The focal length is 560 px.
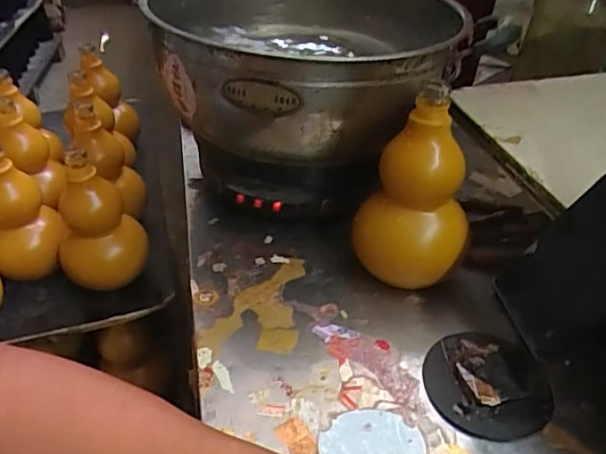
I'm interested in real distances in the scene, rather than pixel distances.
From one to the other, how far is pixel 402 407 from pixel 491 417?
2.43 inches

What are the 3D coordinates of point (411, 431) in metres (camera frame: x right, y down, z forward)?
(0.076, 0.143, 0.394)

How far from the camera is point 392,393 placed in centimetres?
41.4

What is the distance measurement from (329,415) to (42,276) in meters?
0.428

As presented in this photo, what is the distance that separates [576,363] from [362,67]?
10.90 inches

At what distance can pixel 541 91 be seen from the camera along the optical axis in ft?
1.770

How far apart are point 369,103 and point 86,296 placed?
0.418 meters

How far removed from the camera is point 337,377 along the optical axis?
16.57 inches

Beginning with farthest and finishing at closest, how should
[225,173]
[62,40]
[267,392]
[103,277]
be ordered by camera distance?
[62,40], [103,277], [225,173], [267,392]

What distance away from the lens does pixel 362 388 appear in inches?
16.35

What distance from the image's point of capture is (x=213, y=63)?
1.443 feet

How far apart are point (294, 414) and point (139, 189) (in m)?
0.428

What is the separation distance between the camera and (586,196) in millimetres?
367

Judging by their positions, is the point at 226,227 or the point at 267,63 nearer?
the point at 267,63

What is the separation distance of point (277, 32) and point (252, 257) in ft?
0.781

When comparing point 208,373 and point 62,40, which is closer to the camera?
point 208,373

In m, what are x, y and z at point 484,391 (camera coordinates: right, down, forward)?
(0.131, 0.119, 0.409)

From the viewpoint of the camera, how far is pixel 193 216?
0.581m

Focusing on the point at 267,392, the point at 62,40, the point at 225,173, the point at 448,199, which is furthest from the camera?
the point at 62,40

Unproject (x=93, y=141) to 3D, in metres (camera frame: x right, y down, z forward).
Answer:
(-0.252, -0.103, 0.661)

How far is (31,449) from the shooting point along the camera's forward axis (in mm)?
273

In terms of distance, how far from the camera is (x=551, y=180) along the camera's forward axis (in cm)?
42.4

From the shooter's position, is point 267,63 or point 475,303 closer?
point 267,63
